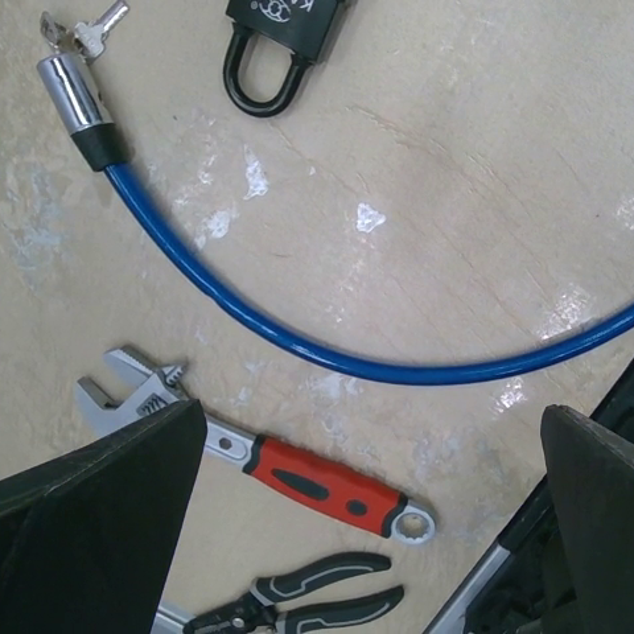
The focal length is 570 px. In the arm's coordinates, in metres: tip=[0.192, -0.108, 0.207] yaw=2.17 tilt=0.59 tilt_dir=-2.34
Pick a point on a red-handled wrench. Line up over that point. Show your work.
Red-handled wrench: pixel (321, 482)
Spot straight below the gripper: (428, 274)
Gap right in the picture ~ -0.066 m
Gap up in the picture ~ -0.137 m
Picture right, in the arm's axes = (cos(yaw), sin(yaw)) = (cos(2.17), sin(2.17)) = (-0.564, 0.826)
Picture up, in the arm's axes = (-sin(yaw), cos(yaw)) = (-0.826, -0.564)
Move = gap right * picture right + gap up * picture up = -0.066 * (-0.564, 0.826) + (-0.137) * (-0.826, -0.564) = (0.150, 0.023) m
Goal = tip + move = (0.192, -0.108) + (0.150, 0.023) = (0.342, -0.085) m
Length of the move = sqrt(0.150**2 + 0.023**2) = 0.152 m
Lined up before the move (within 0.02 m)? 0.152 >= 0.02, so no
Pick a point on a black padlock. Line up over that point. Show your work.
Black padlock: pixel (275, 40)
Spot straight below the gripper: (428, 274)
Gap right in the picture ~ -0.078 m
Gap up in the picture ~ 0.123 m
Picture right, in the arm's axes = (cos(yaw), sin(yaw)) = (cos(2.17), sin(2.17)) = (-0.564, 0.826)
Picture up, in the arm's axes = (-sin(yaw), cos(yaw)) = (-0.826, -0.564)
Move = gap right * picture right + gap up * picture up = -0.078 * (-0.564, 0.826) + 0.123 * (-0.826, -0.564) = (-0.058, -0.134) m
Goal = tip + move = (0.192, -0.108) + (-0.058, -0.134) = (0.134, -0.242) m
Length of the move = sqrt((-0.058)**2 + (-0.134)**2) = 0.146 m
Lined up before the move (within 0.02 m)? 0.146 >= 0.02, so no
